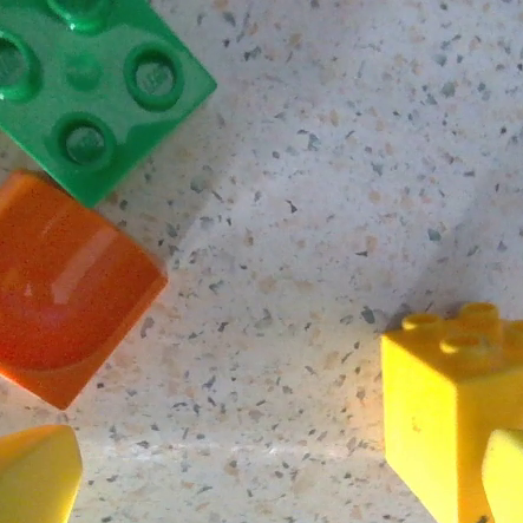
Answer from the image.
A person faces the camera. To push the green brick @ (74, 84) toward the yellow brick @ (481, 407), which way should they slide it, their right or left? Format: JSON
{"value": "left"}

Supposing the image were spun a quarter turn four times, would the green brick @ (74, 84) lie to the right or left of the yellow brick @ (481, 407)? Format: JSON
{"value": "left"}

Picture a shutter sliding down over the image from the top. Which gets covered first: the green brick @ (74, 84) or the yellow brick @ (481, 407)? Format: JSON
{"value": "the green brick"}

